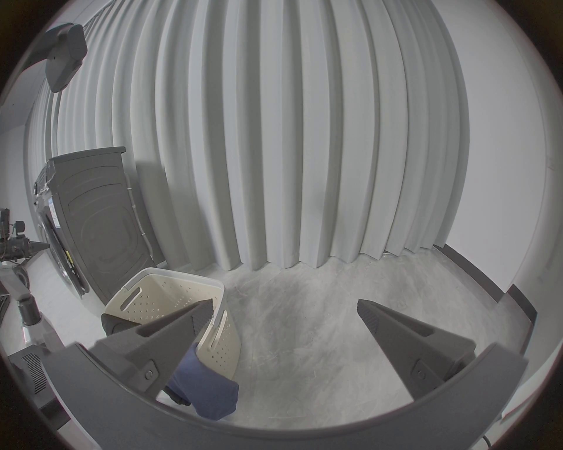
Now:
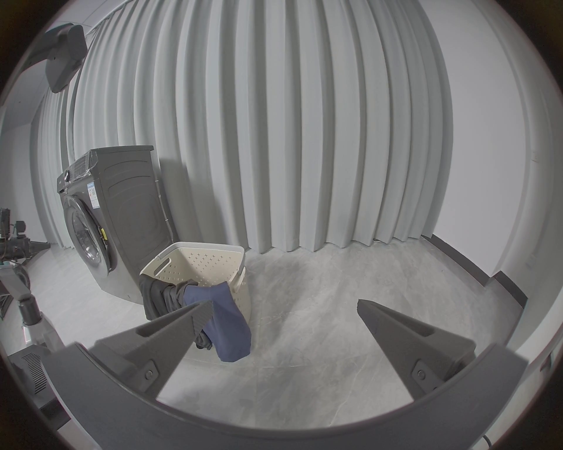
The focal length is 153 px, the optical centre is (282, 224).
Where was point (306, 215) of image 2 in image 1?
[308, 226]
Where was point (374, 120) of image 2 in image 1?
[389, 114]
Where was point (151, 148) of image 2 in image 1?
[123, 150]
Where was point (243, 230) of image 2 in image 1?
[233, 243]
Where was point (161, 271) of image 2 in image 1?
[130, 304]
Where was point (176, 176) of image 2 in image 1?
[155, 181]
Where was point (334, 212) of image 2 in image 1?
[340, 223]
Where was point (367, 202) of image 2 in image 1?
[379, 211]
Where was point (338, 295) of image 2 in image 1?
[346, 326]
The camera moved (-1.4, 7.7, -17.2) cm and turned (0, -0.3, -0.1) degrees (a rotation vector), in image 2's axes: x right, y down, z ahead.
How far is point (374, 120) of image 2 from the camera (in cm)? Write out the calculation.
In image 1: (389, 114)
Lens distortion: too large to triangulate
Depth ≈ 78.4 cm
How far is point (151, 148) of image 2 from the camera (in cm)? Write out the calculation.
In image 1: (123, 150)
Lens distortion: too large to triangulate
Depth ≈ 64.0 cm
